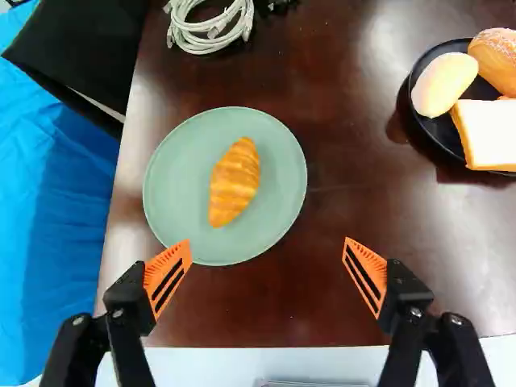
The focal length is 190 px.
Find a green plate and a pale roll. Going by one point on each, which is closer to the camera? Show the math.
Green plate: pixel (171, 189), depth ≈ 31.0 cm
Pale roll: pixel (443, 84), depth ≈ 25.4 cm
Compare the depths: 25.4 < 31.0
Closer to the camera: pale roll
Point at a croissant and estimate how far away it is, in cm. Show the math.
Pixel: (235, 182)
Opposite edges: (232, 220), (236, 141)
Size in pixels = √((236 − 232)² + (220 − 141)²) = 79 px
Actual size ≈ 11.7 cm
Distance = focal length × actual size / size in pixels = 190 × 11.7 / 79 = 28.1 cm
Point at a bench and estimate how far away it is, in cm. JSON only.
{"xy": [323, 302], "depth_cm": 24.9}
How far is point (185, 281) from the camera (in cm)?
27.7
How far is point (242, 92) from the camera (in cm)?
35.5
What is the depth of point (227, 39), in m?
0.370
